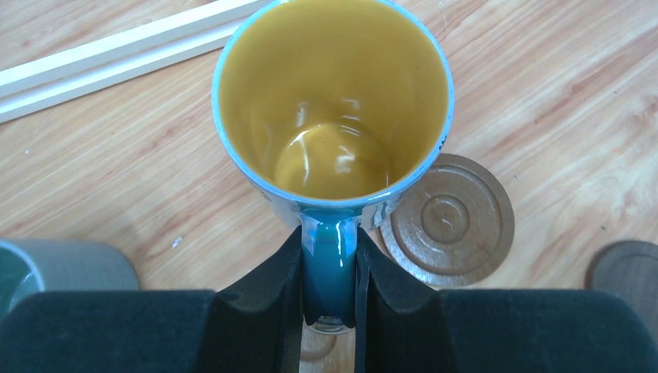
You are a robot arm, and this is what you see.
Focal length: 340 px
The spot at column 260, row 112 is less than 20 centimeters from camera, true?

Yes.

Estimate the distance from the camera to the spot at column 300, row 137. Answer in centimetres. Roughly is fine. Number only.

17

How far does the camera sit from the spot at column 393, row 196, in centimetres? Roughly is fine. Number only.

11

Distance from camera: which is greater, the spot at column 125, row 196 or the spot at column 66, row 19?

spot at column 66, row 19

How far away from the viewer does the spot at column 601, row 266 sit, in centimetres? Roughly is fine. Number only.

27

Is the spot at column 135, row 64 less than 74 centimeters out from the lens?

Yes.

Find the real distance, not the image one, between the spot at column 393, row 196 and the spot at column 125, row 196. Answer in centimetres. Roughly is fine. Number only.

27

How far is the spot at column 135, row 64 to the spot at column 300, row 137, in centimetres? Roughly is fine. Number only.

22

